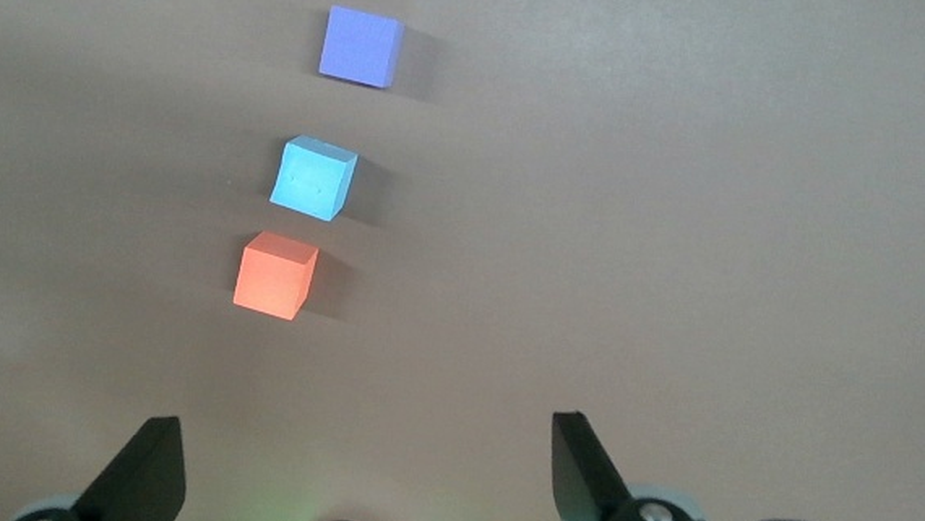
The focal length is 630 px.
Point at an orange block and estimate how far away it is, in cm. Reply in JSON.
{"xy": [278, 263], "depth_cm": 60.9}
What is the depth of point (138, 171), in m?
0.667
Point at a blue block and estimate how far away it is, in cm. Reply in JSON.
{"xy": [364, 41], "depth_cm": 55.5}
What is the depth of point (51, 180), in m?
0.680
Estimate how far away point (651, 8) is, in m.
0.580
